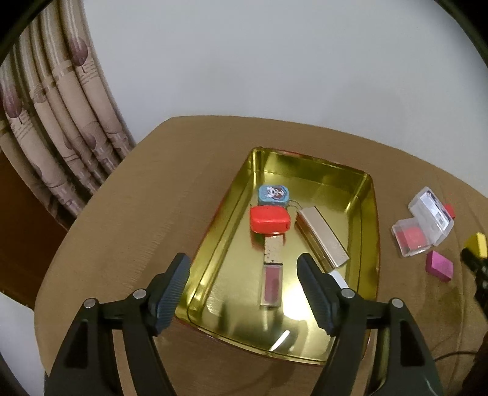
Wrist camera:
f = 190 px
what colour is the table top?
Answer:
brown
narrower than 7 cm, the red case located at <269, 219>? Return a boolean.
Answer:
True
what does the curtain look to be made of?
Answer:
fabric
Can you estimate how far the item located at <271, 274> is from the gold tin located at <370, 219>? Roughly is fine.
Answer:
Best guess: 14 cm.
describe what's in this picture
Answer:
Two black gripper arms reach over a brown table with a shiny gold tray holding a few small items, more small items to the right, and a patterned curtain at the left.
